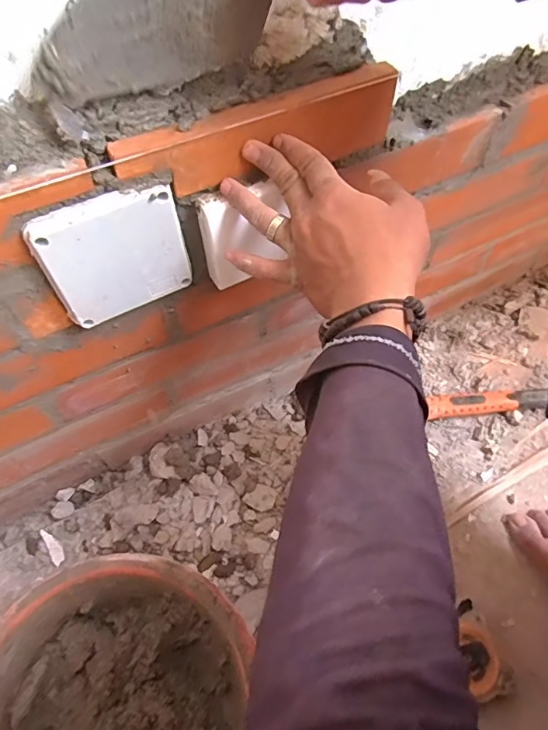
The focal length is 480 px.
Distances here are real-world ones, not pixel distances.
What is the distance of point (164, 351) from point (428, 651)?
1.209 feet

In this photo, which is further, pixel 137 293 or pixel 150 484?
pixel 150 484

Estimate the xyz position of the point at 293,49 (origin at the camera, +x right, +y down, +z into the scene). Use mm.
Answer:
(14, -240, 360)

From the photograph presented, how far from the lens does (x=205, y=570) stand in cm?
54.9

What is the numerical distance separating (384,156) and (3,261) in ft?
1.071

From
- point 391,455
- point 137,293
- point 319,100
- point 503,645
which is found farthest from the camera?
point 503,645

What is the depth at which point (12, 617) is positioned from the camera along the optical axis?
389mm

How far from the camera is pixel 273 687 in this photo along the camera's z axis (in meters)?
0.187

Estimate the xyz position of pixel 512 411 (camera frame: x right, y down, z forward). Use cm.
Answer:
(32.4, 6.2, 65.5)

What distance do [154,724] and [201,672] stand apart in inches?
2.08

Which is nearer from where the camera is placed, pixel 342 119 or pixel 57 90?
pixel 57 90

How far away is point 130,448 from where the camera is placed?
0.598 m

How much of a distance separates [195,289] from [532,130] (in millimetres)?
387

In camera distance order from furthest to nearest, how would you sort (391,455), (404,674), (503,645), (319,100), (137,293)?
(503,645)
(137,293)
(319,100)
(391,455)
(404,674)

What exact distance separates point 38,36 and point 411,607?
1.174 ft

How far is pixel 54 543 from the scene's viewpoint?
57.0 cm

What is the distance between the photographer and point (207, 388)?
1.902ft

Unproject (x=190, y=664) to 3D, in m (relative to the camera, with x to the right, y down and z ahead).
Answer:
(-0.076, 0.270, 0.436)

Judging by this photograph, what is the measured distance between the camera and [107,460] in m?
0.594

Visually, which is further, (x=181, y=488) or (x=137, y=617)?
(x=181, y=488)

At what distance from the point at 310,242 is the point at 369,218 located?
41 mm

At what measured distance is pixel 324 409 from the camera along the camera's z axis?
0.258 meters

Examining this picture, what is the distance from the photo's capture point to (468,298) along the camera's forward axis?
803mm
